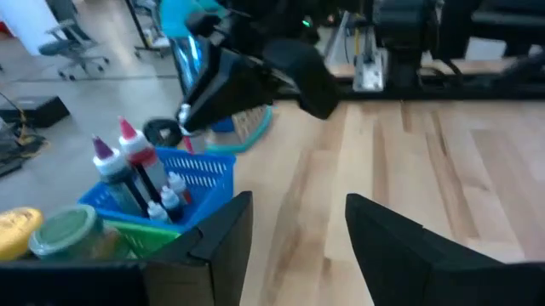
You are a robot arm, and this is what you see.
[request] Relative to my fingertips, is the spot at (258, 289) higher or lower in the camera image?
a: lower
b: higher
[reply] a
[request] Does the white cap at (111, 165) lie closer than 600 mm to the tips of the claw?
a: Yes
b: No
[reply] a
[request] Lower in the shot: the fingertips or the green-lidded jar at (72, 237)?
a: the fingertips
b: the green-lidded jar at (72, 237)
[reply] b
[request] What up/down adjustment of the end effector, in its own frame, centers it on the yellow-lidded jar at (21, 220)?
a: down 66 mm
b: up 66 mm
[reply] a
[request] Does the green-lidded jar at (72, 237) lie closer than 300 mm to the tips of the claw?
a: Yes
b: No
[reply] a
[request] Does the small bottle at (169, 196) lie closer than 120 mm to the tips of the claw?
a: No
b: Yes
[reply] a
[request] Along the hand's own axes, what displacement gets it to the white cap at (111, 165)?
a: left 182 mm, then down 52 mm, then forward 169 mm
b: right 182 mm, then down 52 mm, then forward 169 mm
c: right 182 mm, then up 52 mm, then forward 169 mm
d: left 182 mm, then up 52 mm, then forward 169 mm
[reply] a
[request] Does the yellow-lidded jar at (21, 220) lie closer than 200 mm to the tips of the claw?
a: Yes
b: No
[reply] b
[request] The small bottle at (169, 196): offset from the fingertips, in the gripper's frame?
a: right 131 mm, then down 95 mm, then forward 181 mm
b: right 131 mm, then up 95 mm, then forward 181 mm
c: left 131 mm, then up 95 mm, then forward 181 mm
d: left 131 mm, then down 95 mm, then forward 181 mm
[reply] d
